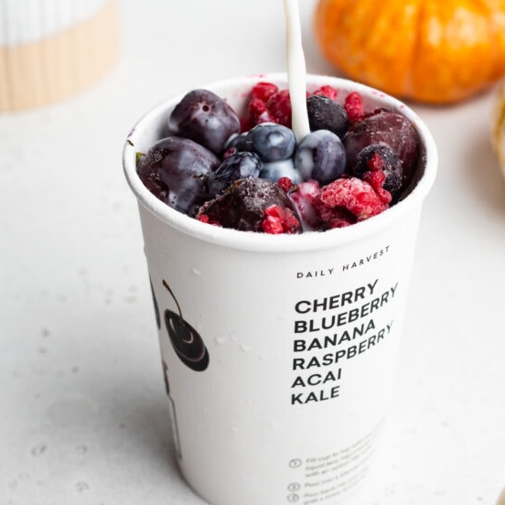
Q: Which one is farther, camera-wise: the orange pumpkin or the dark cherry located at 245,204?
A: the orange pumpkin
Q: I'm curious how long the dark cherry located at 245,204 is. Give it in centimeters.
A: 2.3 centimeters
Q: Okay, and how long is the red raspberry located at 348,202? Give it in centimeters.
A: 2.0 centimeters
